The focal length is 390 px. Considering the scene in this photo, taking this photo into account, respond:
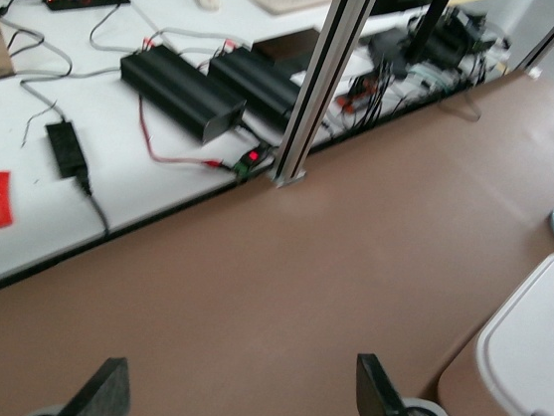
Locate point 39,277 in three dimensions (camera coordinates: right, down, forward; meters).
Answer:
(-0.331, 0.096, 0.523)

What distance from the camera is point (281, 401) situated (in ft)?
1.671

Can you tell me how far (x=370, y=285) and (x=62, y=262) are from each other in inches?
19.23

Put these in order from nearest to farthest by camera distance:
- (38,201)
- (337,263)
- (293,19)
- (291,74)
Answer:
(38,201)
(337,263)
(291,74)
(293,19)

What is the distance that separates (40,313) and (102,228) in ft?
0.483

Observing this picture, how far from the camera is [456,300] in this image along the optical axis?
0.691m

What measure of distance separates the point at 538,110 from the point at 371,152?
74.6cm

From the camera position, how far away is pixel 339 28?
1.630 feet

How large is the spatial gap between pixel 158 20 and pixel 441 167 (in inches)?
30.81

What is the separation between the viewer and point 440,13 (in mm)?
1067

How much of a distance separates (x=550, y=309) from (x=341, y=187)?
401 millimetres

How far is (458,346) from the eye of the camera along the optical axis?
633 millimetres

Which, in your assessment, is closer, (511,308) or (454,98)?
(511,308)

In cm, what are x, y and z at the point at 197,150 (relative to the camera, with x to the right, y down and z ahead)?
(-15.1, -10.8, 73.2)

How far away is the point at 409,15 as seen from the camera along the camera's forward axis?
132.8 centimetres

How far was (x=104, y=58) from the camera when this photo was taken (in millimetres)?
829

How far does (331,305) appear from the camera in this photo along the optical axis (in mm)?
621

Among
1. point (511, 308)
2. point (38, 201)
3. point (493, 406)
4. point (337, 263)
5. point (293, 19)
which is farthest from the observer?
point (293, 19)

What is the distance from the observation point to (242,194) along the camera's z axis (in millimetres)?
712

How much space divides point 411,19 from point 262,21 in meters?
0.508

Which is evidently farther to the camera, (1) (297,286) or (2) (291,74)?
(2) (291,74)

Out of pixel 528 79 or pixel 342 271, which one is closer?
pixel 342 271

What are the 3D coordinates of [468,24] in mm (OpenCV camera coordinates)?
(623, -596, 1270)
